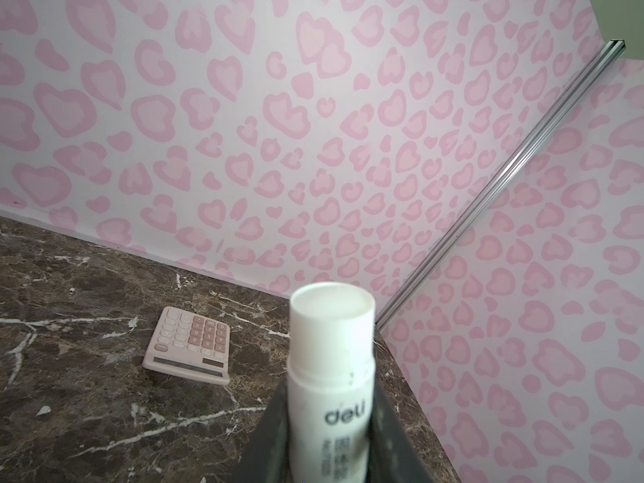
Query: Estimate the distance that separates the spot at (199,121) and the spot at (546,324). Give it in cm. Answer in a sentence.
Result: In the real scene, the spot at (199,121) and the spot at (546,324) are separated by 84.1 cm, point to point.
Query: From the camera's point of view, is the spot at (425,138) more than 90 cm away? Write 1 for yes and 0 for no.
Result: 0
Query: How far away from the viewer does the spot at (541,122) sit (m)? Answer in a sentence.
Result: From where the picture was taken, the spot at (541,122) is about 0.734 m away.
